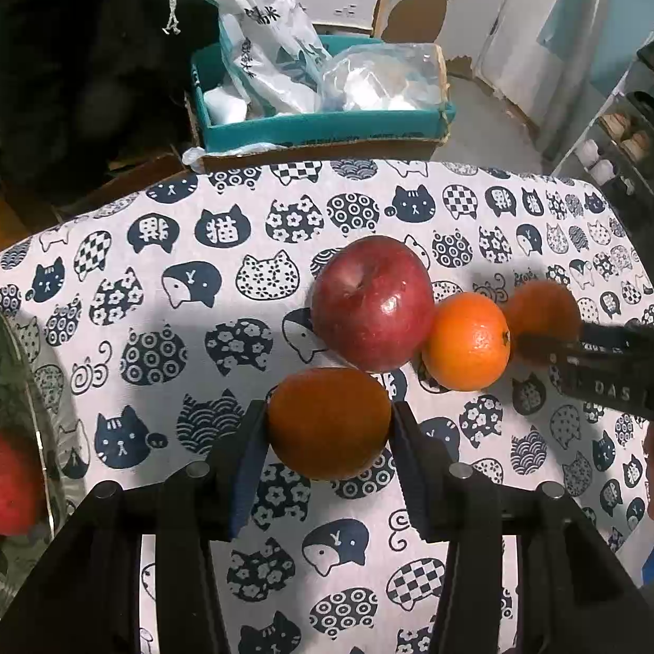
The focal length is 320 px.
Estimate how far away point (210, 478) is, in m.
0.07
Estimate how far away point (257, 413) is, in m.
0.11
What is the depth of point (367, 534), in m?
0.16
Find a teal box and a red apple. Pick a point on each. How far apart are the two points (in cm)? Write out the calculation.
Teal box: pixel (356, 125), depth ≈ 34.2 cm
Red apple: pixel (371, 298), depth ≈ 15.4 cm
Gap in the image plane ≈ 23.3 cm
Depth gap = 34.2 - 15.4 = 18.8 cm
Distance = sqrt(gap in the image plane^2 + depth gap^2) = sqrt(23.3^2 + 18.8^2) = 29.9 cm
